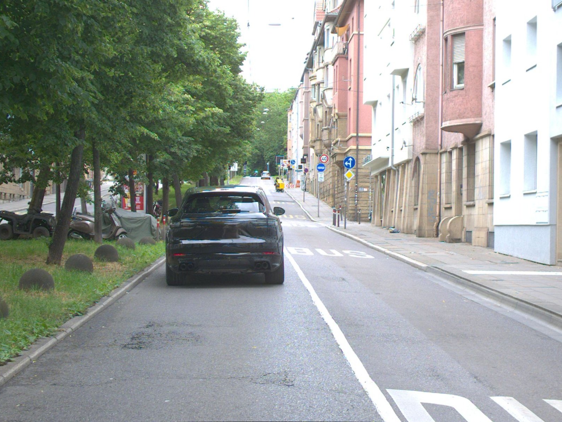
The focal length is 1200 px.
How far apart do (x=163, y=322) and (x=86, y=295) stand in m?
2.39

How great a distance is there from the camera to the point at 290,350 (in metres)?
12.0

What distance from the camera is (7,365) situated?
10011 millimetres

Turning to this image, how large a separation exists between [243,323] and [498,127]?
22927 mm

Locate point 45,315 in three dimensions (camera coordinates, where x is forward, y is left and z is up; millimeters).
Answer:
(13185, 2589, -1143)

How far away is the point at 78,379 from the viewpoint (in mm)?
9928

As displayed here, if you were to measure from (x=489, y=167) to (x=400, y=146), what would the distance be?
1802 centimetres

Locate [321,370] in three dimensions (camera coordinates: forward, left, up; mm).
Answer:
(10742, -361, -1415)

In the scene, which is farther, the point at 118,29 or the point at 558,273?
the point at 558,273

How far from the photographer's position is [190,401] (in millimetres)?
9015

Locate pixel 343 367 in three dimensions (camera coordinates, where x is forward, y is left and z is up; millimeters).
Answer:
(10880, -565, -1403)

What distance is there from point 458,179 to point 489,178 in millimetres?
6289

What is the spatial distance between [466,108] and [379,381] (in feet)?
92.0

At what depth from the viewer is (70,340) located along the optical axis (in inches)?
483

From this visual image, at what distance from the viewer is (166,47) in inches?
884

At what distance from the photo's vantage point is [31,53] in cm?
1457

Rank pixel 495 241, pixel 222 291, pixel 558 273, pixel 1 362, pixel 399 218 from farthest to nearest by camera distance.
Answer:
pixel 399 218 > pixel 495 241 > pixel 558 273 > pixel 222 291 > pixel 1 362

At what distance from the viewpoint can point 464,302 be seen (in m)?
19.2

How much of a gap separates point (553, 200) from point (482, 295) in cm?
713

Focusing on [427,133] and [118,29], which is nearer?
[118,29]

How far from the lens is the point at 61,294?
1629 centimetres

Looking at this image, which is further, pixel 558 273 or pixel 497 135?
pixel 497 135

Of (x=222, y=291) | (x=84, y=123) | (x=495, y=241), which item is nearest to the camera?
(x=222, y=291)
